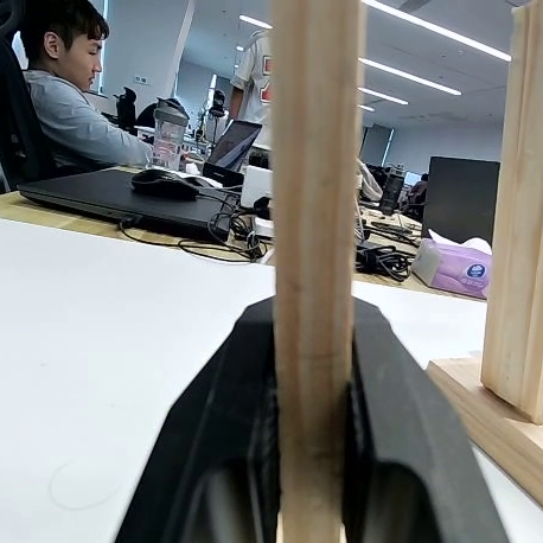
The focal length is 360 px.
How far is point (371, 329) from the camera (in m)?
0.074
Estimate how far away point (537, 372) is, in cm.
20.5
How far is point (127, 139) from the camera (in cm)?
103.2
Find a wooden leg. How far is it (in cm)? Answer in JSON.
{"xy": [317, 32], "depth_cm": 4.8}
